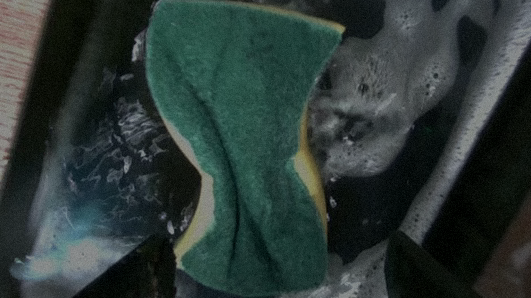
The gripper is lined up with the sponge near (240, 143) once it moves 1.4 centimeters to the left and 0.6 centimeters up.
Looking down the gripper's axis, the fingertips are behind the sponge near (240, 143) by 4.6 centimeters.
